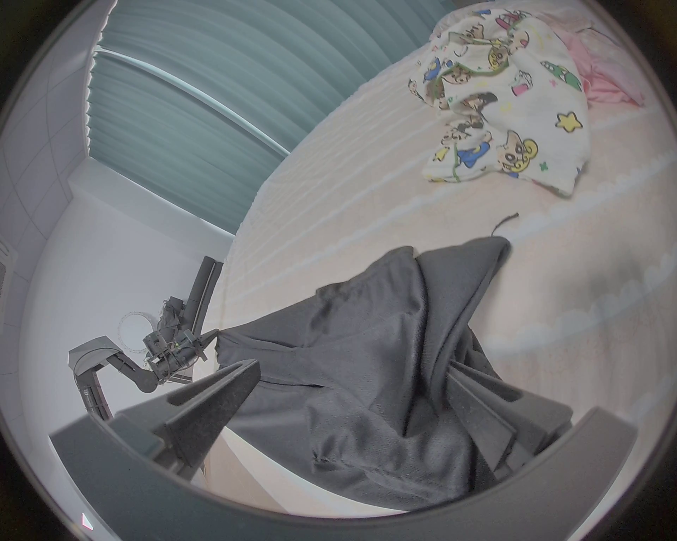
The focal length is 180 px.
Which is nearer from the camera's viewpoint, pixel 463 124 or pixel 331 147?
pixel 463 124

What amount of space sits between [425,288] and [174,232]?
9.194 ft

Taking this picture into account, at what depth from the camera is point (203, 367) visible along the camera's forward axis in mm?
564

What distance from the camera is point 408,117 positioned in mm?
267

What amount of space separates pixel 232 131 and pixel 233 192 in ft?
2.33

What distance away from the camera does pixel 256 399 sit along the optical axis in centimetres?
23.2

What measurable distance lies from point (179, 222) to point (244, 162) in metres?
1.32

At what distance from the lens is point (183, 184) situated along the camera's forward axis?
60.69 inches

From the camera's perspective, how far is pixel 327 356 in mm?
160

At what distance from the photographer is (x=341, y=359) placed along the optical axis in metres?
0.14

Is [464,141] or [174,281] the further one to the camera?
[174,281]

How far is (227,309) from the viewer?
57.1 centimetres

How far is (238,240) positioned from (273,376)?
3.257 feet

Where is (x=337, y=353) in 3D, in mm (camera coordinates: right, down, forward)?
(-1, 71, 149)

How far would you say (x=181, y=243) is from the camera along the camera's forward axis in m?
1.90

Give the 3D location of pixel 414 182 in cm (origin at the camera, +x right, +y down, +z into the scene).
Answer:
(9.3, -10.8, 19.8)

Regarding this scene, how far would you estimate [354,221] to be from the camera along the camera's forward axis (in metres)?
0.25

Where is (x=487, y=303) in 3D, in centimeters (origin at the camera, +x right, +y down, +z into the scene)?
(10.6, 2.3, 10.7)

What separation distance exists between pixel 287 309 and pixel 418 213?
0.729 ft

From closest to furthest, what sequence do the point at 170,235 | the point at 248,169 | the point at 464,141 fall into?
the point at 464,141
the point at 248,169
the point at 170,235

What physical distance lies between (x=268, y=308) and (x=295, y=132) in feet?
4.88

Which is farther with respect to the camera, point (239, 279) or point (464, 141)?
point (239, 279)

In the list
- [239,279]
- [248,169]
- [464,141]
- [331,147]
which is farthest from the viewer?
[248,169]
